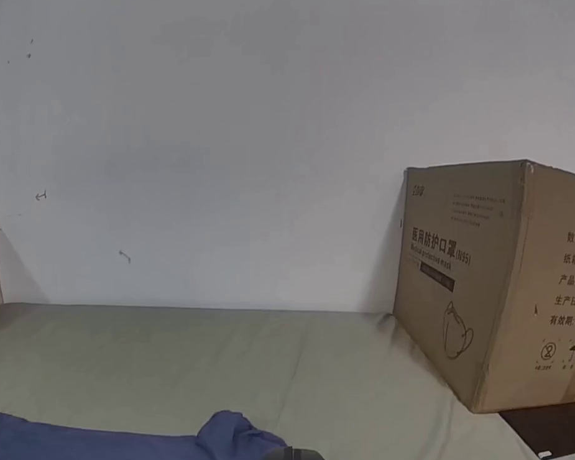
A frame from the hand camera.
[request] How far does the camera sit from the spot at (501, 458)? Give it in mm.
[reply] 432
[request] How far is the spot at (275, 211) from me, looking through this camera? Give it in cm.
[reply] 113.7
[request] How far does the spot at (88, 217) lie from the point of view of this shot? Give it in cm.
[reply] 110.4
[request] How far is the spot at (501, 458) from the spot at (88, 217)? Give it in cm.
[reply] 131.7
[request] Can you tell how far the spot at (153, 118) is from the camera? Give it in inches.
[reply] 42.6
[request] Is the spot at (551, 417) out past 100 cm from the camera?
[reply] No
